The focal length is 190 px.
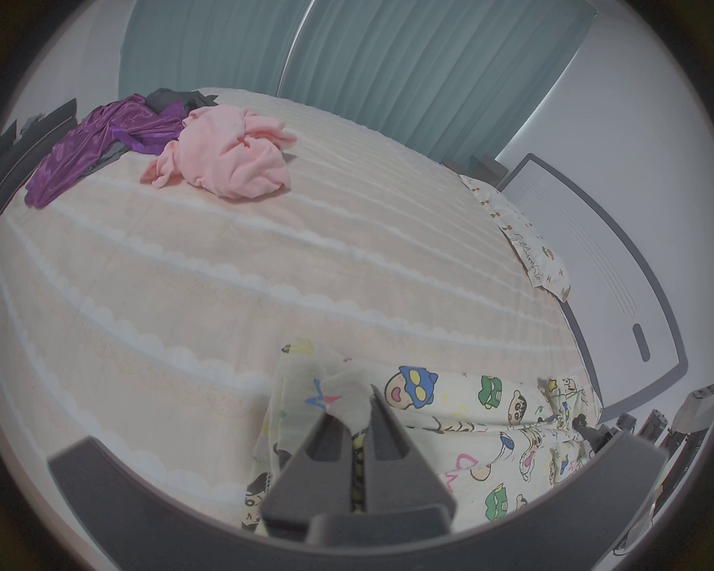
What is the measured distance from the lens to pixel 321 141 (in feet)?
1.42

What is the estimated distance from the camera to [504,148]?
106.5 cm

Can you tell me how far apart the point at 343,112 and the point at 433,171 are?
0.80 metres

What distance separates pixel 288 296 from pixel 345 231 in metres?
0.12

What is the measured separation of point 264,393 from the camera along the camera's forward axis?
0.370 feet

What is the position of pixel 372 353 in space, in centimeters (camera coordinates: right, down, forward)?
(1.4, 5.9, 16.3)

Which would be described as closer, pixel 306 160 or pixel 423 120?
pixel 306 160

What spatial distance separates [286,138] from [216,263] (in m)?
0.25

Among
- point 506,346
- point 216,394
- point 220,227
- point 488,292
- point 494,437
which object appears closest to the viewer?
point 216,394

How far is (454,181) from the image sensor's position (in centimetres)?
83.0

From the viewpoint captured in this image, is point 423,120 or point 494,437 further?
point 423,120

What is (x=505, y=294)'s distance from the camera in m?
0.34

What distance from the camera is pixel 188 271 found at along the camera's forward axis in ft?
0.44

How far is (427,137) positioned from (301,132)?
3.855 ft

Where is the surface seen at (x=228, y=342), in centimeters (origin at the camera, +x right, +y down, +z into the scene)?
(-9.2, 4.1, 12.1)

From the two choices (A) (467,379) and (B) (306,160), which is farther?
(B) (306,160)

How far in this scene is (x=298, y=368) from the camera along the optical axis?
0.11 metres

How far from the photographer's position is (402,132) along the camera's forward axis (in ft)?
3.66

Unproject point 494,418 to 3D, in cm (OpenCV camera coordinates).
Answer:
(16.0, 15.4, 16.5)

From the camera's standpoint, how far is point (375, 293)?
203 millimetres

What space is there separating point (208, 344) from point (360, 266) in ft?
0.54

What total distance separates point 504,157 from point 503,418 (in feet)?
5.67

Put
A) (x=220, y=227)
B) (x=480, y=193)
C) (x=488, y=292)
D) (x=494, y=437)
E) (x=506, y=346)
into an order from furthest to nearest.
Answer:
(x=480, y=193) > (x=488, y=292) > (x=506, y=346) > (x=220, y=227) > (x=494, y=437)
